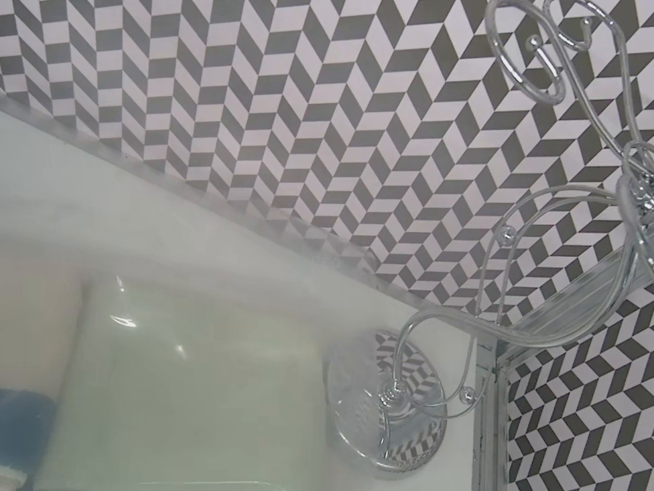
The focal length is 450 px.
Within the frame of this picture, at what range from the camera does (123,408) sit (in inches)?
14.12

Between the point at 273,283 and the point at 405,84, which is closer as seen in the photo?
the point at 405,84

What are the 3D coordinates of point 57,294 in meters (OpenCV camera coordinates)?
(-0.238, 0.041, 0.388)

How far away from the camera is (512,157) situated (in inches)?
17.11

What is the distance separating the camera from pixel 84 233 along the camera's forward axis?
0.440m

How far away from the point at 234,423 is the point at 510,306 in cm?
36.9

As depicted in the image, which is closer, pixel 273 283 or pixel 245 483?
pixel 245 483

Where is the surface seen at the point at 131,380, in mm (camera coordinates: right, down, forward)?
(-167, 109, 373)

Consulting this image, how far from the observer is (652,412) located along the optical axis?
398mm

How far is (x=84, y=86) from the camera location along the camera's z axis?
1.552ft

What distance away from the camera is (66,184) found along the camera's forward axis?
46.4 centimetres

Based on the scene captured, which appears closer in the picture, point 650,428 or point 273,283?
point 650,428

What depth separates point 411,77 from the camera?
40.1 centimetres

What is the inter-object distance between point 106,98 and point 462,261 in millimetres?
427

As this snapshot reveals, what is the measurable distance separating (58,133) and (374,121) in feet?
1.134

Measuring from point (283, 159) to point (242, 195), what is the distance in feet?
0.250

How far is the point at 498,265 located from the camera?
53.0 cm

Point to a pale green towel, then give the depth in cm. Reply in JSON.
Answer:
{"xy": [188, 398], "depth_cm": 38.7}
